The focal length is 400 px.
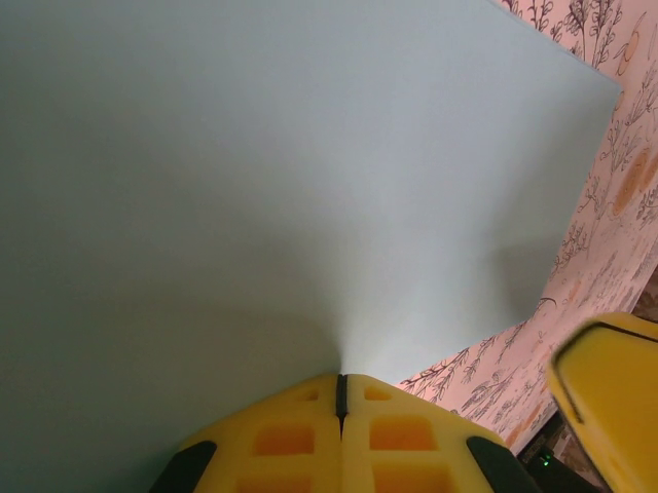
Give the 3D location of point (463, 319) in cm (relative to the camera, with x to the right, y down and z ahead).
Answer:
(4.3, 2.4, 13.3)

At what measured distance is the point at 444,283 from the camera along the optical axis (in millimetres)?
112

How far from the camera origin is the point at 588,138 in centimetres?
14.3

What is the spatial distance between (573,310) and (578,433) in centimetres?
16.1

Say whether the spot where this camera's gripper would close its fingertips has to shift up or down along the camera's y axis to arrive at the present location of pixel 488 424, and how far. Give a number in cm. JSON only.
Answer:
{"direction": "down", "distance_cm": 6.7}

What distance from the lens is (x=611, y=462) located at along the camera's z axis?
97 millimetres

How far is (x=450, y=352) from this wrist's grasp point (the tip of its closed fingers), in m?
0.058

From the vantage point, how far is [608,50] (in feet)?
0.403

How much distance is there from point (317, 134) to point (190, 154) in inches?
0.80

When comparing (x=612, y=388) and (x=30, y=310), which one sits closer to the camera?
(x=30, y=310)

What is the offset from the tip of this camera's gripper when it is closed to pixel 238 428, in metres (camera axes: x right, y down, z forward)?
(-0.018, -0.004, -0.027)

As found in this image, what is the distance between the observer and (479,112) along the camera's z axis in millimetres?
89

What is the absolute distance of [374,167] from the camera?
74 millimetres

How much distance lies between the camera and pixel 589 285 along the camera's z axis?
0.256m

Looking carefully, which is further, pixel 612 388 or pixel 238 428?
pixel 612 388

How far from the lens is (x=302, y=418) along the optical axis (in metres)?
0.070

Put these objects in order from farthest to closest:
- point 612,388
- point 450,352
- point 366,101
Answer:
point 450,352, point 612,388, point 366,101

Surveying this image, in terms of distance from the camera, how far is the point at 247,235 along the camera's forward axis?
61mm

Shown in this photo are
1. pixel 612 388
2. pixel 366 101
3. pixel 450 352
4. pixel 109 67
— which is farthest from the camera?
pixel 450 352

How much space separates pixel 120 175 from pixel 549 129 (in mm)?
117

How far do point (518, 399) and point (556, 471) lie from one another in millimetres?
179

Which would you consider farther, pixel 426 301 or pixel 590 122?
pixel 590 122

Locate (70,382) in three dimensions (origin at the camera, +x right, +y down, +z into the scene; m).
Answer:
(-0.034, 0.018, 0.051)

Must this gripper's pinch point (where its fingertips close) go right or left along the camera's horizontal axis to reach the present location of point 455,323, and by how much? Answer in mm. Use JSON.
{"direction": "right", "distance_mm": 38}

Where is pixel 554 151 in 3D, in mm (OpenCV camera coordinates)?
(71, -31, 127)

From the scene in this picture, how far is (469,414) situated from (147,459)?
16.2cm
